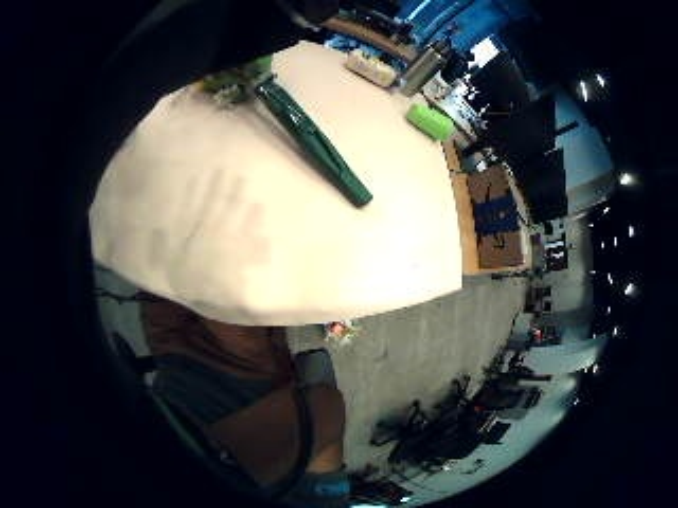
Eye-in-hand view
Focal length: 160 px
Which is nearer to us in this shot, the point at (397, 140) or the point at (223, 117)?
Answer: The point at (223, 117) is nearer.
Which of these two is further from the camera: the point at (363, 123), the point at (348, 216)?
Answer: The point at (363, 123), I'd say.
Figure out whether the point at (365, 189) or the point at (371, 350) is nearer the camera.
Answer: The point at (365, 189) is closer.
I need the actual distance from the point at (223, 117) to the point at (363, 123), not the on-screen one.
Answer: I'd say 28.4 centimeters.
